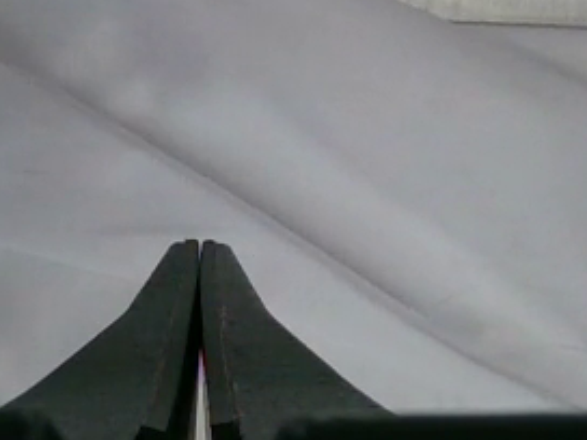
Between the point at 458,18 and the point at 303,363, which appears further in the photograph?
the point at 458,18

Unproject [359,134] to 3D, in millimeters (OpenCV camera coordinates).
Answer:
(18, -23, 233)

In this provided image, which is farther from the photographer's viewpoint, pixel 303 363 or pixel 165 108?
pixel 165 108

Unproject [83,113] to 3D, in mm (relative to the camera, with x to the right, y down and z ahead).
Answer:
(-55, -28, 217)

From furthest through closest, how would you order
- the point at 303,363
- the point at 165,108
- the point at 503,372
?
the point at 503,372
the point at 165,108
the point at 303,363

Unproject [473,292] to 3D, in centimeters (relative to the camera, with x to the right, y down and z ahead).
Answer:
(5.3, 2.1, 25.8)

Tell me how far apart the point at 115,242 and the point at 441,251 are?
9.4 cm

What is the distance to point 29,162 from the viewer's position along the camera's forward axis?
0.719 ft

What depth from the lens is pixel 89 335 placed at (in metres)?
0.241

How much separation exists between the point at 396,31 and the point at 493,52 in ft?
0.092

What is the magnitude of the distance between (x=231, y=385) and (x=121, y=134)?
0.480 feet

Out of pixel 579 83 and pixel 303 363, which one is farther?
pixel 579 83

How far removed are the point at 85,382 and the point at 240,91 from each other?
0.147m

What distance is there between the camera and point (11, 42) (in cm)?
20.7

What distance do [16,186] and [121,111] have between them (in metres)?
0.035

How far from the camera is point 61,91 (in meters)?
0.214

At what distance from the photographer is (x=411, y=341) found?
10.26 inches

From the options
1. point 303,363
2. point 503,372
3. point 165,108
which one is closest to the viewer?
point 303,363

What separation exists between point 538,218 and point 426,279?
0.037 metres

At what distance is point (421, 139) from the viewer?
23.7cm

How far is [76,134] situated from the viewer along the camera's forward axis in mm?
219

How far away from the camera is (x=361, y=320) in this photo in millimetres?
255

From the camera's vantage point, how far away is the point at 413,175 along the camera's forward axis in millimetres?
241
